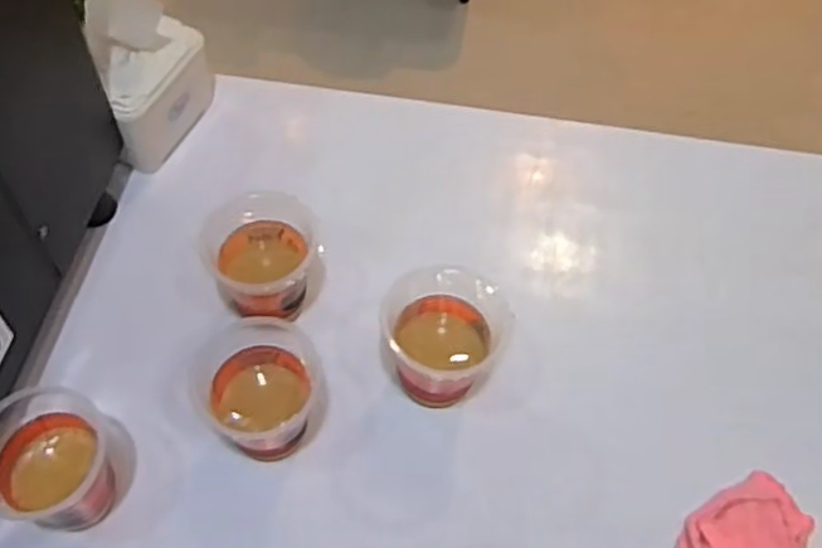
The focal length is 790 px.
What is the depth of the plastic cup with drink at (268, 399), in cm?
60.6
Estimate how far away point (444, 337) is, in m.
0.576
